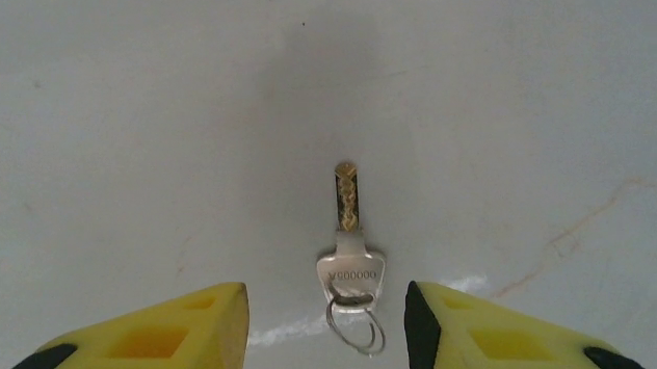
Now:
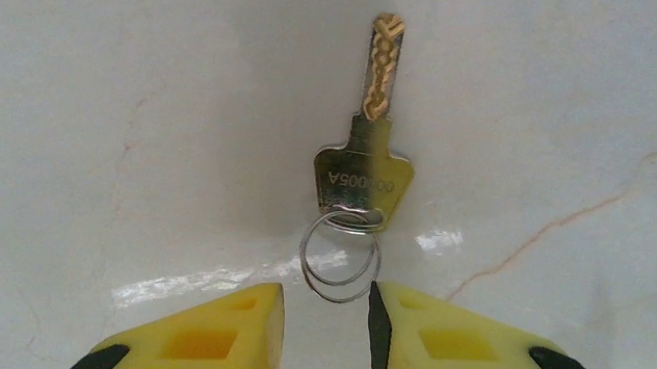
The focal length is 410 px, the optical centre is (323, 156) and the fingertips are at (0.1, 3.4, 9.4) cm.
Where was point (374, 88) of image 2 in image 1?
[346, 211]
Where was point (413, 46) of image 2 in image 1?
[367, 175]
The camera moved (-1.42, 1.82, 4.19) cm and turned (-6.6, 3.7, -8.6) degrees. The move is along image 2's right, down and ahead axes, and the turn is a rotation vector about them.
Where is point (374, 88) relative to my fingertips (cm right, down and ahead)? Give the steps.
Match in image 1: (346, 211)
Lens distortion: small
With the camera's turn undone = (346, 211) rotated by (6.6, -3.7, 8.6) degrees = (315, 164)
Parallax in y = 164 - 88 = 76 px
Pixels from centre = 164 - 156 = 8 px
Depth = (focal length · move down - pixels from centre · move ahead) / parallax = (410 · 1.82 - 8 · 4.19) / 76 = (746.2 - 33.52) / 76 = 712.68 / 76 = 9.4 cm
Right of the camera = (x - centre x) · depth / focal length = (374 - 323) · 9.4 / 410 = 1.2 cm
Down from the camera = (y - centre y) · depth / focal length = (88 - 156) · 9.4 / 410 = -1.6 cm
From the fingertips = (right, down, depth) - fingertips = (1.2, -1.6, 9.4) - (0.1, 3.4, 9.4) = (1.1, -5.0, 0.0) cm
Between the fingers? no
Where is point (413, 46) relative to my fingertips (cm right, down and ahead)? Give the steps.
Match in image 1: (367, 175)
Lens distortion: small
With the camera's turn undone = (367, 175) rotated by (6.6, -3.7, 8.6) degrees = (341, 132)
Parallax in y = 132 - 46 = 86 px
Pixels from centre = 132 - 156 = -24 px
Depth = (focal length · move down - pixels from centre · move ahead) / parallax = (410 · 1.82 - (-24) · 4.19) / 86 = (746.2 - (-100.56)) / 86 = 846.76 / 86 = 9.8 cm
Right of the camera = (x - centre x) · depth / focal length = (413 - 323) · 9.8 / 410 = 2.2 cm
Down from the camera = (y - centre y) · depth / focal length = (46 - 156) · 9.8 / 410 = -2.6 cm
From the fingertips = (right, down, depth) - fingertips = (2.2, -2.6, 9.8) - (0.1, 3.4, 9.4) = (2.1, -6.0, 0.4) cm
Between the fingers? no
